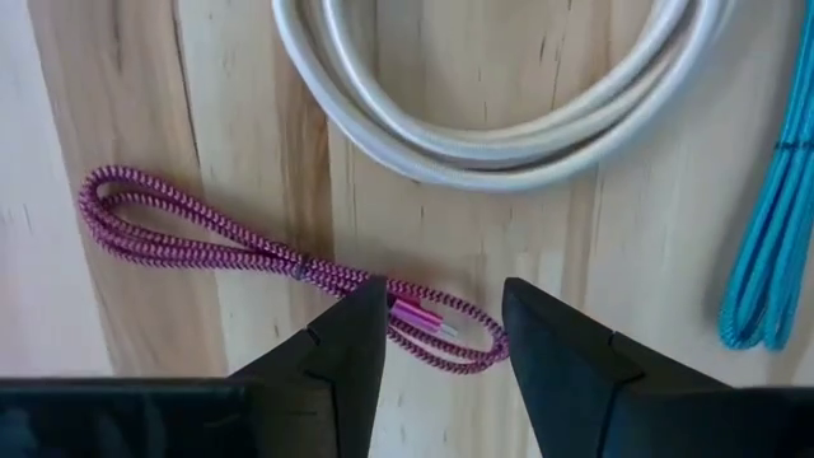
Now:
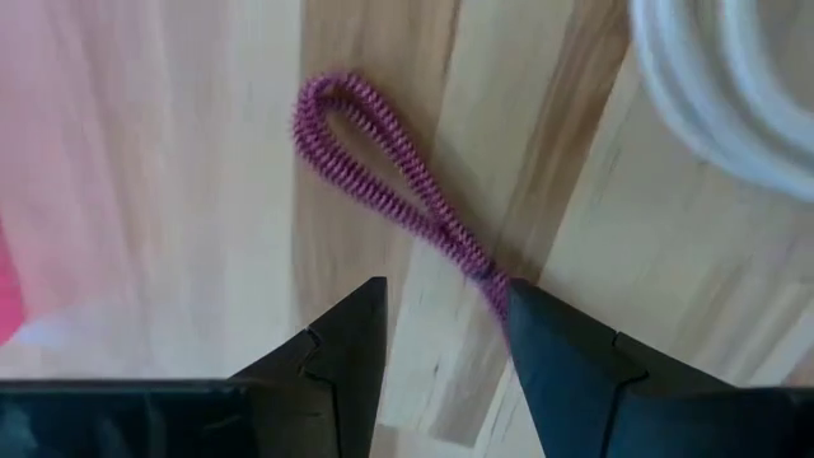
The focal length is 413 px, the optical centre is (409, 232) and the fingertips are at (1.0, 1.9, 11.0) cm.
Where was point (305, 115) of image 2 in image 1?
[90, 213]
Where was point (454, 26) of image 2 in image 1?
[190, 117]
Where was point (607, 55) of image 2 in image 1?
[313, 124]
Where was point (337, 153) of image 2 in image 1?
[134, 234]
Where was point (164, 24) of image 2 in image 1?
out of view
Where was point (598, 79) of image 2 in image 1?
[315, 143]
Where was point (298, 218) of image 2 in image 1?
[104, 304]
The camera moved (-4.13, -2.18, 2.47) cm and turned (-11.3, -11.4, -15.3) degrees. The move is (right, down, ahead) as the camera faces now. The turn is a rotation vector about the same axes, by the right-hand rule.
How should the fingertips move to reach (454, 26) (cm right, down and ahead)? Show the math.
In image 1: (190, 117)
Lens distortion: small
With the camera's turn undone = (190, 117) rotated by (11.3, 11.4, 15.3) degrees = (320, -9)
Parallax in x = 320 - 454 = -134 px
Pixels from centre = 320 - 409 = -89 px
Depth = (focal length × move right - pixels from centre × move ahead) / parallax = (413 × (-4.13) - (-89) × 2.47) / (-134) = (-1705.69 - (-219.83)) / (-134) = -1485.86 / (-134) = 11.1 cm
Right of the camera = (x - centre x) × depth / focal length = (454 - 409) × 11.1 / 413 = 1.2 cm
Down from the camera = (y - centre y) × depth / focal length = (26 - 232) × 11.1 / 413 = -5.5 cm
From the fingertips = (right, down, depth) - fingertips = (1.2, -5.5, 11.1) - (1.0, 1.9, 11.0) = (0.2, -7.4, 0.1) cm
Would closing now pinch that exact spot? no
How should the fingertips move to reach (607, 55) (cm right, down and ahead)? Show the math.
In image 1: (313, 124)
Lens distortion: small
With the camera's turn undone = (313, 124) rotated by (11.3, 11.4, 15.3) degrees = (437, 23)
Parallax in x = 437 - 607 = -170 px
Pixels from centre = 437 - 409 = 28 px
Depth = (focal length × move right - pixels from centre × move ahead) / parallax = (413 × (-4.13) - 28 × 2.47) / (-170) = (-1705.69 - 69.16) / (-170) = -1774.85 / (-170) = 10.4 cm
Right of the camera = (x - centre x) × depth / focal length = (607 - 409) × 10.4 / 413 = 5.0 cm
Down from the camera = (y - centre y) × depth / focal length = (55 - 232) × 10.4 / 413 = -4.5 cm
From the fingertips = (right, down, depth) - fingertips = (5.0, -4.5, 10.4) - (1.0, 1.9, 11.0) = (4.0, -6.4, -0.6) cm
Would closing now pinch that exact spot? no
